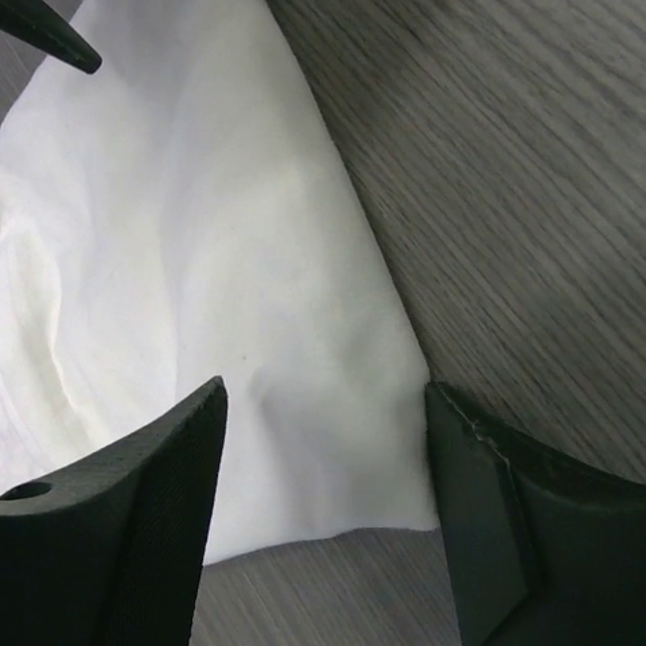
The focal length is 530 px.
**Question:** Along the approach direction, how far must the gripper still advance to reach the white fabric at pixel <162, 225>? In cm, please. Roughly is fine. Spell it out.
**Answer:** Six centimetres

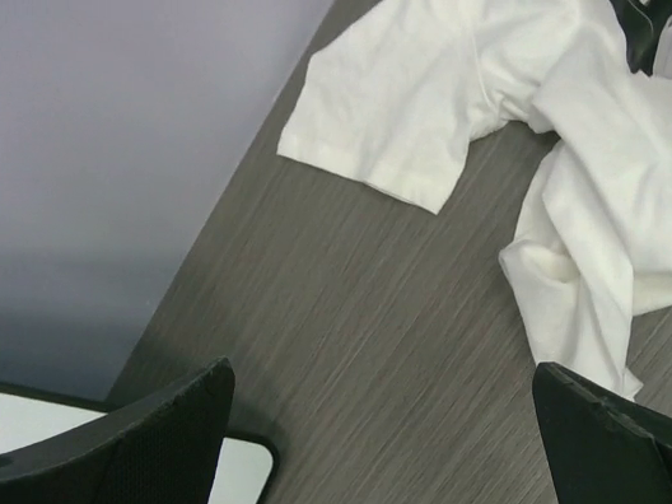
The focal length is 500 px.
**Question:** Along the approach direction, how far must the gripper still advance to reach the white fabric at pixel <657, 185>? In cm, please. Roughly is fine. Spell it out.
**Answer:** Twelve centimetres

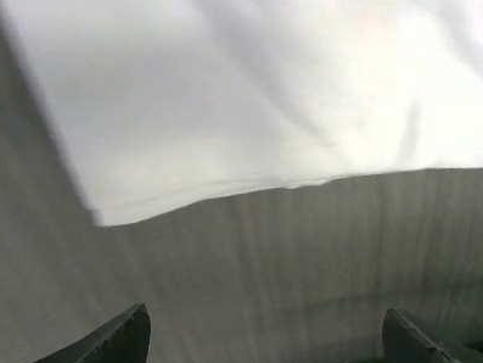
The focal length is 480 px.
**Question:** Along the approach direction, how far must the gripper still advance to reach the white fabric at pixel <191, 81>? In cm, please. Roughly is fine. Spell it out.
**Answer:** Seven centimetres

